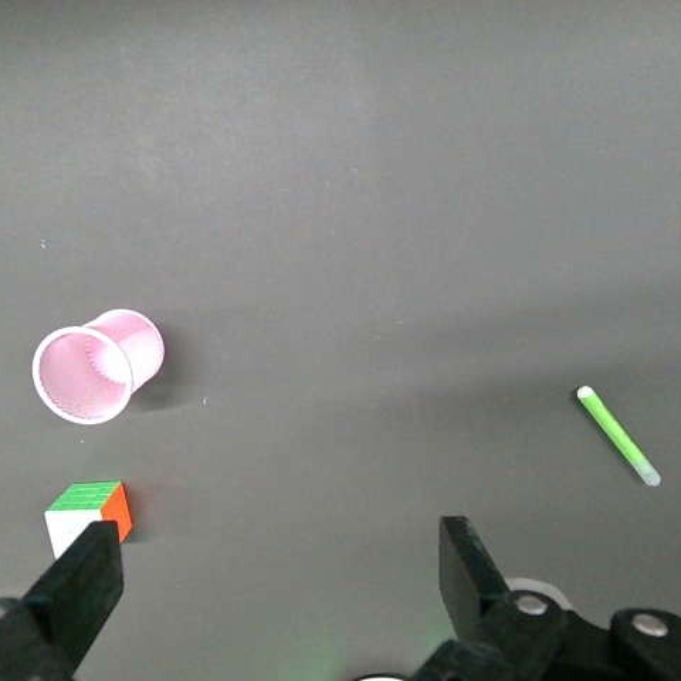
If the gripper were to line up with the pink cup near <90, 368>, would it shift left or right?
Left
What's the approach distance from the fingertips to the pink cup near <90, 368>? Measure in cm.
39.0 centimeters
What vertical jog, in the gripper's frame, puts the fingertips in line with the pink cup near <90, 368>? Measure in cm.
0.6 centimeters up
